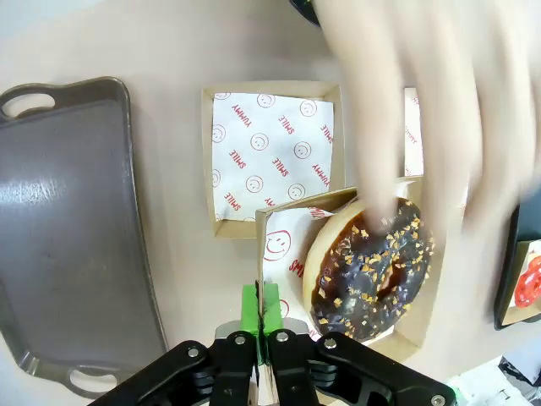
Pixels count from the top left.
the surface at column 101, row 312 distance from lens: 32.4 cm.
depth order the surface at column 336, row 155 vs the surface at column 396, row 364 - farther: The surface at column 336, row 155.
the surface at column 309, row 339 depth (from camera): 10.1 cm.
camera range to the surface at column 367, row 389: 8.0 cm.
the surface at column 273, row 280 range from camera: 15.7 cm.
